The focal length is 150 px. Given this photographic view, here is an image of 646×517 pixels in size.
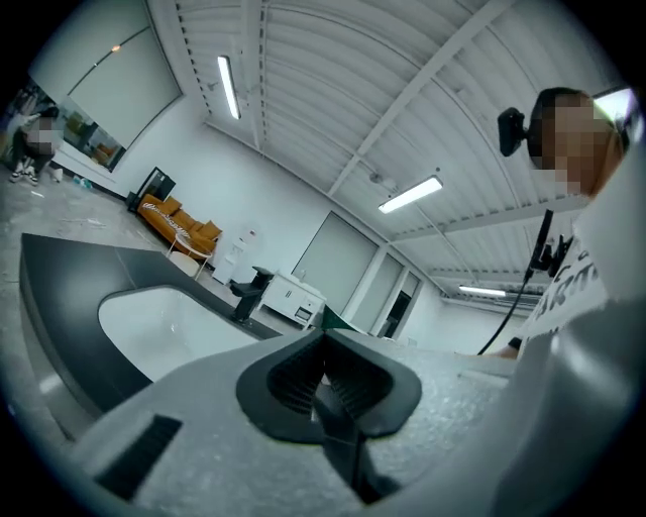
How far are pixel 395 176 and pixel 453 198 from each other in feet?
3.07

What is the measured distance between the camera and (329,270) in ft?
11.49

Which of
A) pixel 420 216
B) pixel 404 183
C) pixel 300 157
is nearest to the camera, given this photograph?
pixel 404 183

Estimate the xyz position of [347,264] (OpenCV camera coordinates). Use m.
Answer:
(0.591, 0.228, 3.648)

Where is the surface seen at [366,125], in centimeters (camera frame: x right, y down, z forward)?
(55.7, -165.0, 156.7)

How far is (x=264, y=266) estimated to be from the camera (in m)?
3.05

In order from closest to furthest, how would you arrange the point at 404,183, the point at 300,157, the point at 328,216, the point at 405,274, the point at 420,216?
the point at 404,183 → the point at 420,216 → the point at 300,157 → the point at 328,216 → the point at 405,274

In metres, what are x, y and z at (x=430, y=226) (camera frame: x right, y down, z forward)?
(2.051, -0.536, 2.549)

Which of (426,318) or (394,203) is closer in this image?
(394,203)

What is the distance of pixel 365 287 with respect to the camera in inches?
142.67

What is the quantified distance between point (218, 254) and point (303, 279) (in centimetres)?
185.9

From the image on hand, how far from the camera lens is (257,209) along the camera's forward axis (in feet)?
10.05

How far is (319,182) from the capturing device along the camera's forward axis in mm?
3237

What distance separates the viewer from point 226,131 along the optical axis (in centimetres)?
270.7

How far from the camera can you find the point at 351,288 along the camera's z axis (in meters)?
3.66

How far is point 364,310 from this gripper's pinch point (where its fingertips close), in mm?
4042

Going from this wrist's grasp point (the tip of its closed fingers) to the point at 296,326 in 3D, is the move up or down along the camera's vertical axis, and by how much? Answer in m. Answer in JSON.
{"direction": "down", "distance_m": 1.367}

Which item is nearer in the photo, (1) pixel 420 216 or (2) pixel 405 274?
(1) pixel 420 216

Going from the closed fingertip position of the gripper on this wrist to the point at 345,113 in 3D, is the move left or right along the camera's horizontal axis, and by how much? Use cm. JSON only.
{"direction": "right", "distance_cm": 28.1}

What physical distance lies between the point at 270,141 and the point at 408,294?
537.9 cm

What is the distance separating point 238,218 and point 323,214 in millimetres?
1884

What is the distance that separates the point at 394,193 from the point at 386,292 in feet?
8.73

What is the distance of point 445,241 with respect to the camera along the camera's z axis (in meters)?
2.60

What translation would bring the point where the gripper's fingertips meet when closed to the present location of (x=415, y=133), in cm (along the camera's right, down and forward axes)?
(105.3, -145.0, 121.5)

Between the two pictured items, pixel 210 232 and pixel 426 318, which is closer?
pixel 210 232

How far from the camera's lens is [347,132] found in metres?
1.81

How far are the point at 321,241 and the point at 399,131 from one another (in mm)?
2549
